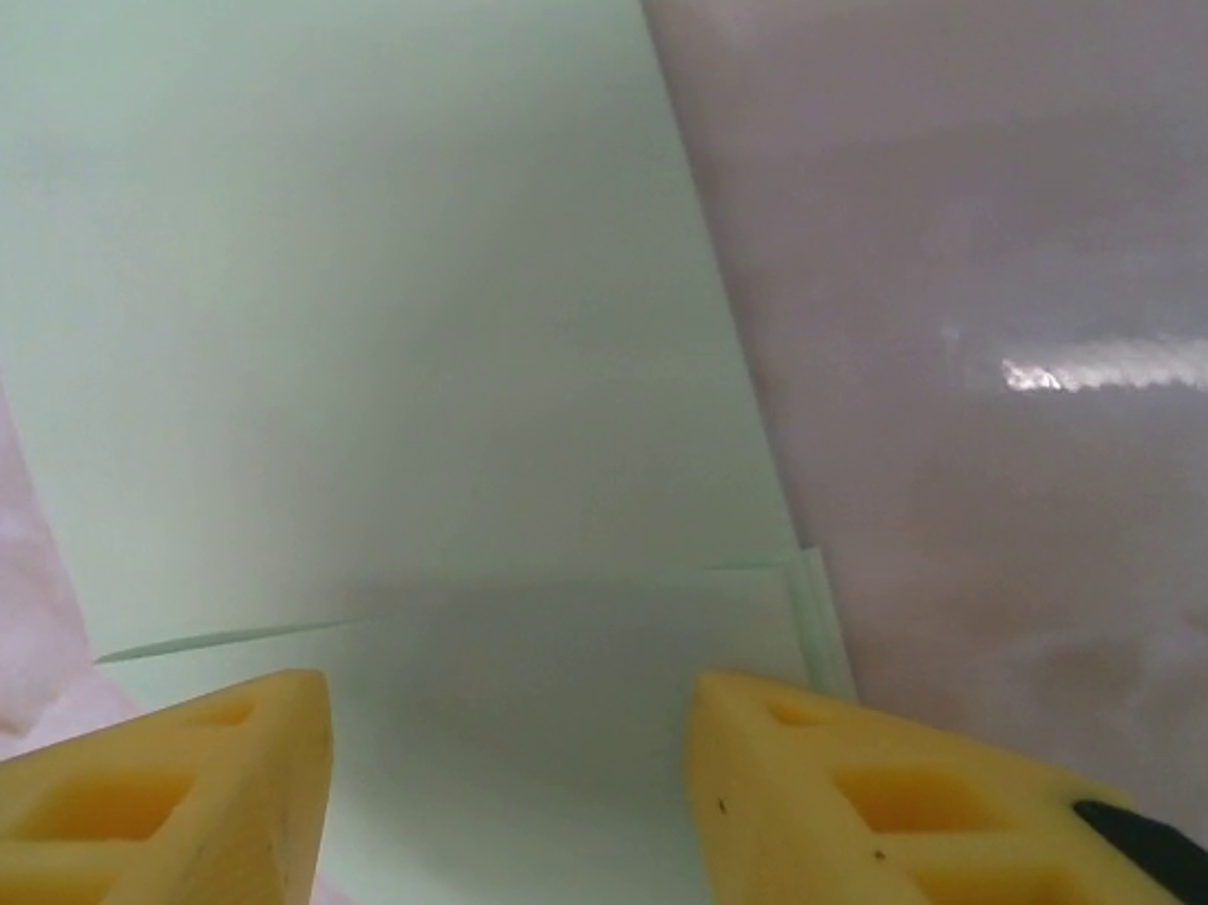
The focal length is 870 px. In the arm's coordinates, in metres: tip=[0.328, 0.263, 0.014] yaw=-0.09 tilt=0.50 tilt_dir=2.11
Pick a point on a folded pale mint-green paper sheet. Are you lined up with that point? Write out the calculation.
Folded pale mint-green paper sheet: at (354, 288)
Spot straight below the gripper: (525, 697)
Gap right in the picture ≈ -0.019 m
Gap up in the picture ≈ 0.046 m
Picture right, in the arm's axes = (cos(yaw), sin(yaw)) = (cos(-0.09), sin(-0.09)) = (0.996, -0.090)
Picture up, in the arm's axes = (-sin(yaw), cos(yaw)) = (0.090, 0.996)
Move = gap right × picture right + gap up × picture up = -0.019 × (0.996, -0.090) + 0.046 × (0.090, 0.996) = (-0.015, 0.048) m
Target = tip + move = (0.328, 0.263) + (-0.015, 0.048) = (0.313, 0.311) m
Distance to move = √((-0.015)² + 0.048²) = 0.050 m
Lined up (within 0.02 m)? 0.050 ≥ 0.02, so no
